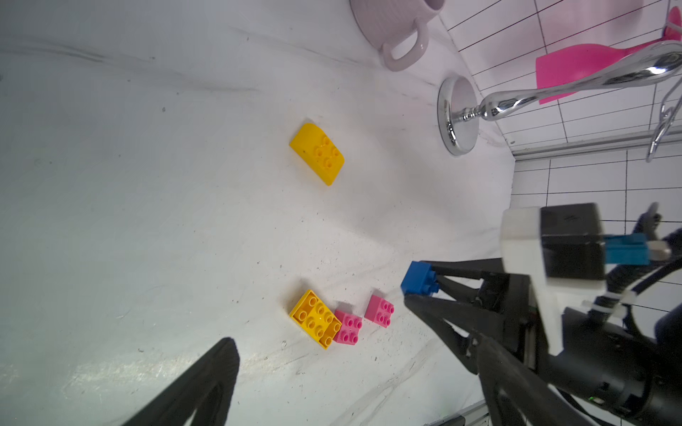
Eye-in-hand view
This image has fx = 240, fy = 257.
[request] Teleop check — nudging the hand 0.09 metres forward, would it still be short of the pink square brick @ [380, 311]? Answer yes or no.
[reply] yes
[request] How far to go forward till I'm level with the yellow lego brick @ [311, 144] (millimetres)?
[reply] 198 millimetres
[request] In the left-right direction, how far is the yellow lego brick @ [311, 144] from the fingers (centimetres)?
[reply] left by 4 centimetres
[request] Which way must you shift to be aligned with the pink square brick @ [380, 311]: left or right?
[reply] right
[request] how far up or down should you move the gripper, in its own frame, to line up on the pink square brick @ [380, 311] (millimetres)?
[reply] down by 179 millimetres
